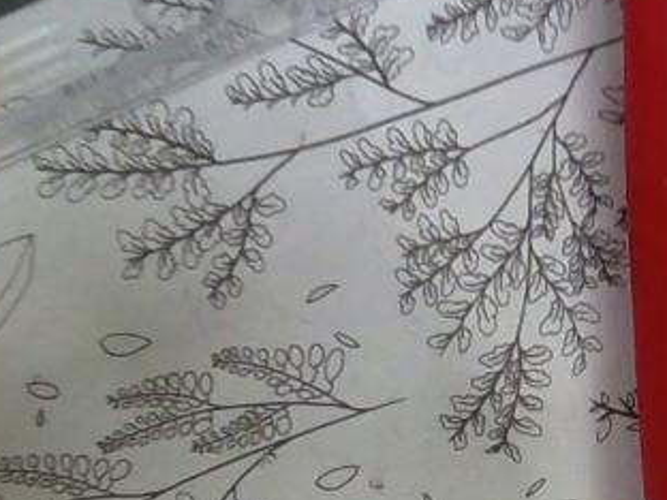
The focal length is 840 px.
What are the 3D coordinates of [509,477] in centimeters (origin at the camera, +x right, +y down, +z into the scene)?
(2.6, 3.4, 13.0)

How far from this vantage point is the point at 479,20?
0.414ft

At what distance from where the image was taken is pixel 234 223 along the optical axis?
0.395 feet

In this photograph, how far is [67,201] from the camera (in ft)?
0.380

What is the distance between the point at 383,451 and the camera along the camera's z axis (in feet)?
0.414

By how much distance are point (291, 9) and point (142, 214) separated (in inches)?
1.46

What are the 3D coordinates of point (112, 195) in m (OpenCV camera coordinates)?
(-0.032, -0.008, 0.117)

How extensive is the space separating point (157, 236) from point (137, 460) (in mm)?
32

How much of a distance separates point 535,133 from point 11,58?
7.8cm

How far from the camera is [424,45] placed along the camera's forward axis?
0.125m

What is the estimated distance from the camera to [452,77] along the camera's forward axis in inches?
4.95

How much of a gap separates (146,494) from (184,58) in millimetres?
63

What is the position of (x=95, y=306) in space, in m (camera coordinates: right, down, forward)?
(-0.034, 0.008, 0.117)

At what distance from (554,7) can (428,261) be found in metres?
0.043

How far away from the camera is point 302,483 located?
124mm

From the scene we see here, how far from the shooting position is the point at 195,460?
12.1 centimetres

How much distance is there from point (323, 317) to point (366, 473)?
0.079ft

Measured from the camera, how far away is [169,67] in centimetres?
11.7
